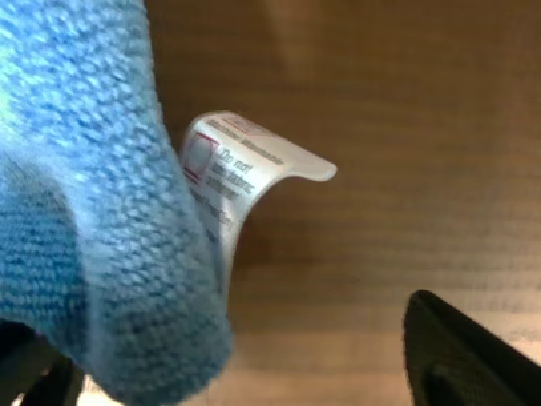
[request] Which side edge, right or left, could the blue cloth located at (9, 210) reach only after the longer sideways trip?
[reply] Right
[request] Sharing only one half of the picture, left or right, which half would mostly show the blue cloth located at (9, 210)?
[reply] Left
